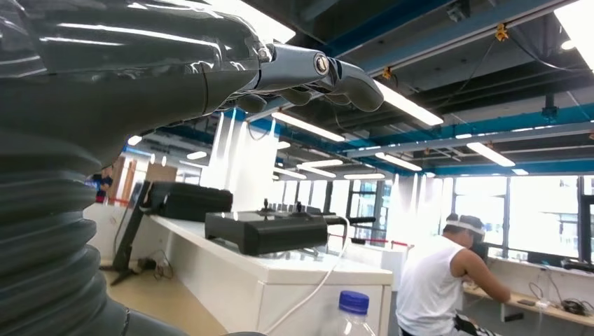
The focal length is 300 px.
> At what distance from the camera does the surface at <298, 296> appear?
That's 31.1 cm.
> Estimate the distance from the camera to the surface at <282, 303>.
Roughly 30.3 cm.
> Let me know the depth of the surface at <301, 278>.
The depth is 31.4 cm.
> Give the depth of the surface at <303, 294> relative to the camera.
I'd say 31.4 cm.
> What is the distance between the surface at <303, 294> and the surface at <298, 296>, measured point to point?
~0.7 cm
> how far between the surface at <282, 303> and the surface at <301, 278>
My estimate is 3.1 cm.
